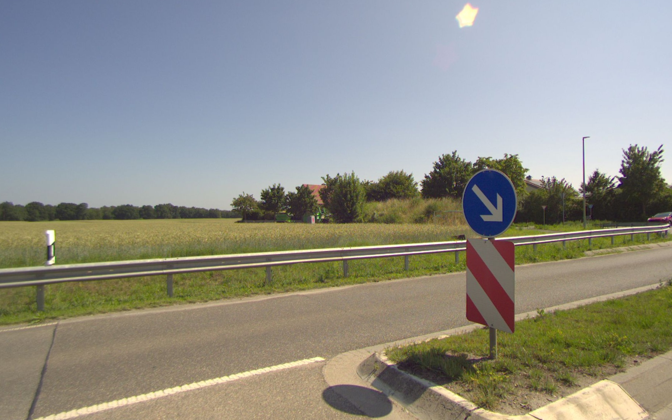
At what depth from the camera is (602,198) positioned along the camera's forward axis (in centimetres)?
5713

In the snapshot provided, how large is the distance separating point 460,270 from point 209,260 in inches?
252

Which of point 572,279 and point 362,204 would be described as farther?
point 362,204

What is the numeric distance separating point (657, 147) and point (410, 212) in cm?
3749

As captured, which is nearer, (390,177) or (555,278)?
(555,278)

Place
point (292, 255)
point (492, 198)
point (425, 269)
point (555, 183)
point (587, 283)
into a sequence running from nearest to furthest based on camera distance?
point (492, 198) → point (587, 283) → point (425, 269) → point (292, 255) → point (555, 183)

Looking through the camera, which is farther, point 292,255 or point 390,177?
point 390,177

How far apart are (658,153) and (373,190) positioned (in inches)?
1558

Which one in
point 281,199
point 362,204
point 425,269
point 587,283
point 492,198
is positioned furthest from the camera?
point 281,199

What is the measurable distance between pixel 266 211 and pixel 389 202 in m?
34.4

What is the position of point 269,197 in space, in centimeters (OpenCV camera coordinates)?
(-1337, -236, 7585)

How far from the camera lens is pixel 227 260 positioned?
32.6ft

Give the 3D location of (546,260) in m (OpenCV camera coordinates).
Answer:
(5.84, 1.33, 10.68)

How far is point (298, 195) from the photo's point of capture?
75448mm

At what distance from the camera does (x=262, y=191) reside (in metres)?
78.0

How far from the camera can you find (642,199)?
5390 centimetres

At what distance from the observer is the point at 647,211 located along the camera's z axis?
55.9 meters

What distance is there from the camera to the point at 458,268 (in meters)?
8.73

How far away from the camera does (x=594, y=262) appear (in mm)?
9881

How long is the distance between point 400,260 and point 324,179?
62.4 m

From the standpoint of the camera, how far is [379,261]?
10082mm

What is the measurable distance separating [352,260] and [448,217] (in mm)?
28346

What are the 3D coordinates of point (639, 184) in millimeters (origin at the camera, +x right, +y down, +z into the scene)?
(41696, -3416, 53008)
